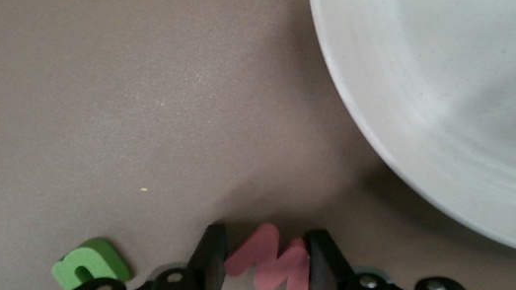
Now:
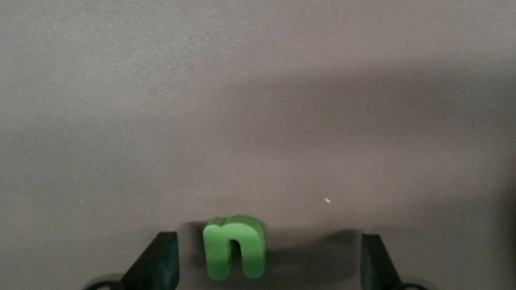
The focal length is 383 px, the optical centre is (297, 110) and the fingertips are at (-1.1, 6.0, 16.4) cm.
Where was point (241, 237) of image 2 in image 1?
[86, 262]
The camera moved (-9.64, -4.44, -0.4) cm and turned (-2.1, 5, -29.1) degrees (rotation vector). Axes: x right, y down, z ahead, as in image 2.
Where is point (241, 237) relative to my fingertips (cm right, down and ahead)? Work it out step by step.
Match in image 1: (86, 262)
Lens distortion: small
With the camera's turn undone = (86, 262) rotated by (2.1, -5, 29.1) degrees = (-4, 119)
Disparity in x = -4 − 241 = -245 px
Pixels from centre = -4 − 297 = -301 px
Depth = (focal length × move right − pixels from centre × move ahead) ÷ disparity = (383 × (-9.64) − (-301) × (-0.4)) ÷ (-245) = (-3692.12 − 120.4) ÷ (-245) = -3812.52 ÷ (-245) = 15.6 cm
Right of the camera = (x − centre x) × depth ÷ focal length = (241 − 297) × 15.6 ÷ 383 = -2.3 cm
Down from the camera = (y − centre y) × depth ÷ focal length = (237 − 110) × 15.6 ÷ 383 = 5.2 cm
From the fingertips = (right, down, depth) − fingertips = (-2.3, 5.2, 15.6) − (-1.1, 6.0, 16.4) = (-1.2, -0.8, -0.8) cm
If I closed now, would that point be between the fingertips? yes
